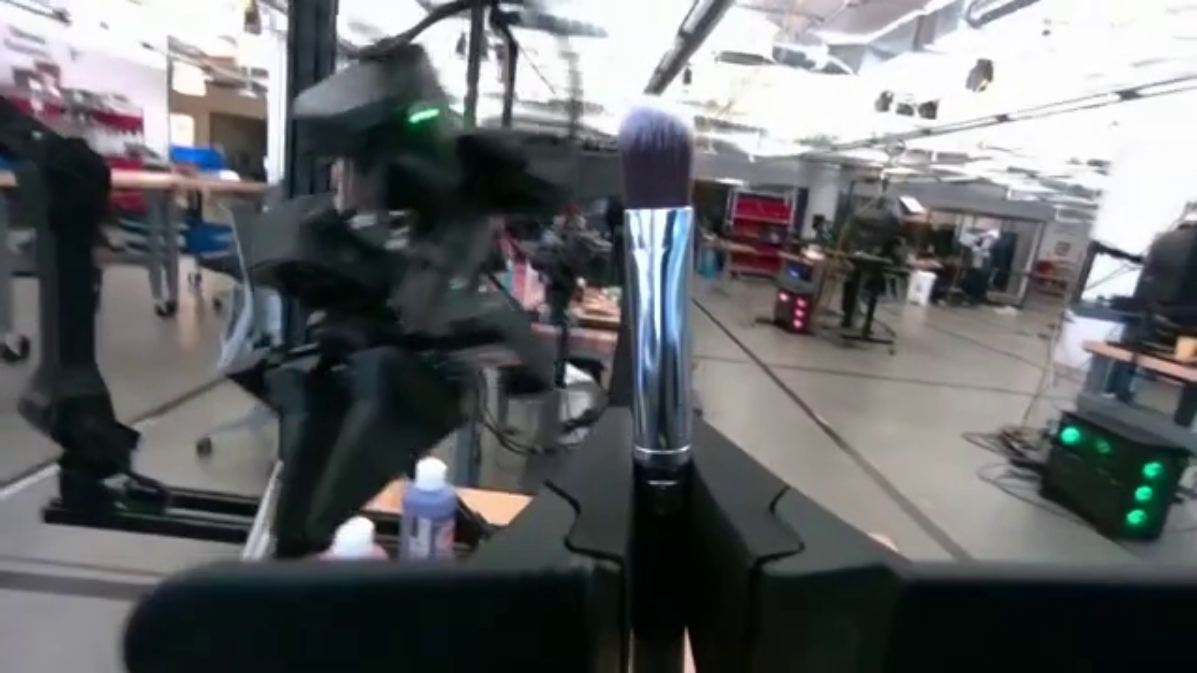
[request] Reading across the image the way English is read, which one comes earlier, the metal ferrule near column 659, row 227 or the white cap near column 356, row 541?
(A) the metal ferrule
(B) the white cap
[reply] (B) the white cap
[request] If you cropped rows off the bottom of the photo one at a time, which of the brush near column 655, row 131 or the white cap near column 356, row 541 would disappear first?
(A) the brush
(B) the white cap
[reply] (B) the white cap
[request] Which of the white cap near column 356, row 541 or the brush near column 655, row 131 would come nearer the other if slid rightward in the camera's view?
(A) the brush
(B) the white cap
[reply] (B) the white cap
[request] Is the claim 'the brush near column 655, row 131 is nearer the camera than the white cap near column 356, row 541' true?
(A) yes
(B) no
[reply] (A) yes
